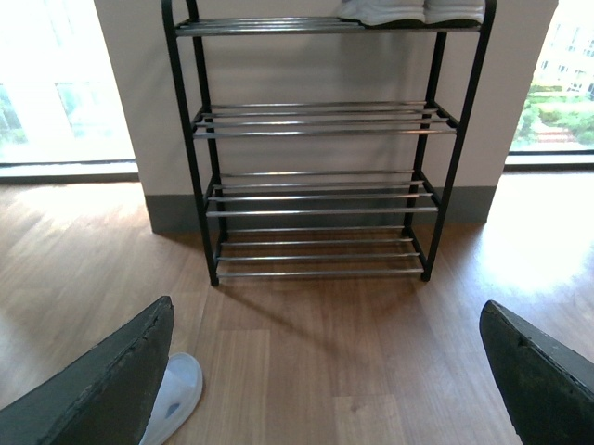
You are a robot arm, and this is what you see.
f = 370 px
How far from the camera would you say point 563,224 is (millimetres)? 1038 mm
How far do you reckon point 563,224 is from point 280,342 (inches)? 34.8 in
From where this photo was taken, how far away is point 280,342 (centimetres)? 70.7 cm
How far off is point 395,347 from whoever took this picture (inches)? 27.3 in
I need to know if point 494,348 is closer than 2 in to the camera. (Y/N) N
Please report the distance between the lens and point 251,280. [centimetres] 85.8 cm
